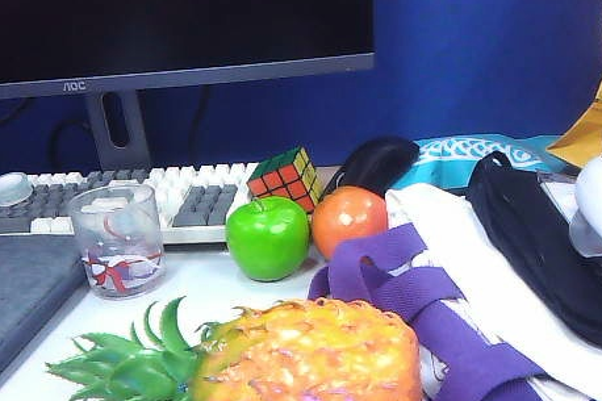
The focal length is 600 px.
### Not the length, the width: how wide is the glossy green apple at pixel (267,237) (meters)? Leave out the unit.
0.078

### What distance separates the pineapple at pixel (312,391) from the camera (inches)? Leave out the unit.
11.6

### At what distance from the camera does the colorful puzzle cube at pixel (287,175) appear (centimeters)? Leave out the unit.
62.5

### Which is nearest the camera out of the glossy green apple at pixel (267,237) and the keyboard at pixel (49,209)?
glossy green apple

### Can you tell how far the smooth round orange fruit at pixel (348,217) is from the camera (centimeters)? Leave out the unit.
53.3

